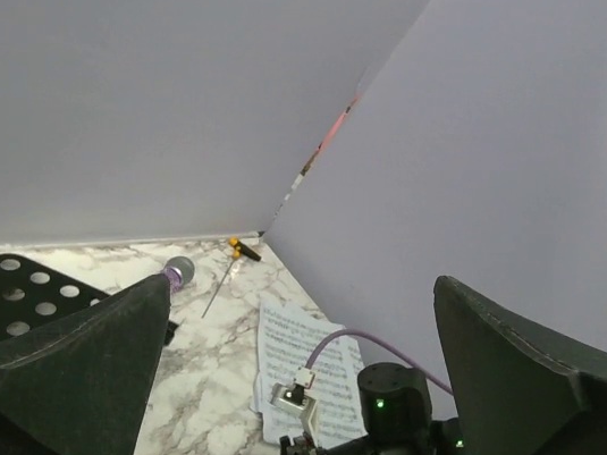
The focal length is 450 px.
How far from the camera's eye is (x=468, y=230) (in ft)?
2.64

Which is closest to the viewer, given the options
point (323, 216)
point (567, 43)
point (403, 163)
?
point (567, 43)

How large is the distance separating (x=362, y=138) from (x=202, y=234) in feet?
1.27

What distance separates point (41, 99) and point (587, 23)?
0.79 meters

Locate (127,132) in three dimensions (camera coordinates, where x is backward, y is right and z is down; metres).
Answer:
(-0.640, -0.249, -0.135)

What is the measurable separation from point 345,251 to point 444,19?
495 millimetres

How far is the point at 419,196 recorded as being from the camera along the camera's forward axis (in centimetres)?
86.0

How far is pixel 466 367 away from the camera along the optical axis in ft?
0.38

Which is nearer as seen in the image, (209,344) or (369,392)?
(369,392)

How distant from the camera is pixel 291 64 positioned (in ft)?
2.46

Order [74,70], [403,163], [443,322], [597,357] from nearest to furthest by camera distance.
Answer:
1. [597,357]
2. [443,322]
3. [74,70]
4. [403,163]

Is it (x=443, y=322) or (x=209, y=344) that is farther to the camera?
(x=209, y=344)

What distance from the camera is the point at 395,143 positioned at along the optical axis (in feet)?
2.91

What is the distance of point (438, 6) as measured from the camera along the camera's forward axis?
0.83m

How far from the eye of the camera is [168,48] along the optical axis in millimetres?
587

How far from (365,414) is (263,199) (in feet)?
2.01

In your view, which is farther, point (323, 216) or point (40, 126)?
point (323, 216)

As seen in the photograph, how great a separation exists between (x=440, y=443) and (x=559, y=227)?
1.454 ft

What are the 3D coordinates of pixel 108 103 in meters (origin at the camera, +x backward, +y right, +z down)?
(-0.589, -0.255, -0.161)

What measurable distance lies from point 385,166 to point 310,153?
0.580 ft

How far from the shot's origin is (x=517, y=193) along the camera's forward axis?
75.2cm

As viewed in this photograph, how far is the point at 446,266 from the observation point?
829mm

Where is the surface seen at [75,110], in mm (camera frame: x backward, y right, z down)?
(-567, -286, -147)
